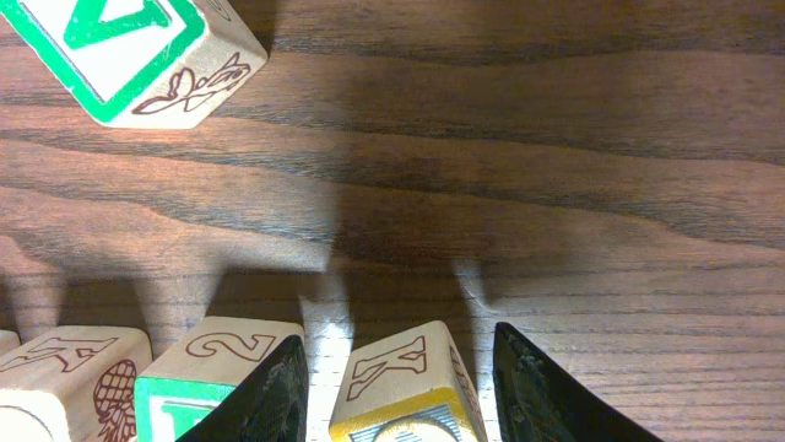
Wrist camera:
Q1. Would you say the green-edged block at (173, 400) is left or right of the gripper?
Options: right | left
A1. left

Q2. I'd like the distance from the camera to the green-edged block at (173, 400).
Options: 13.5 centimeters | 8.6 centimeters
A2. 8.6 centimeters

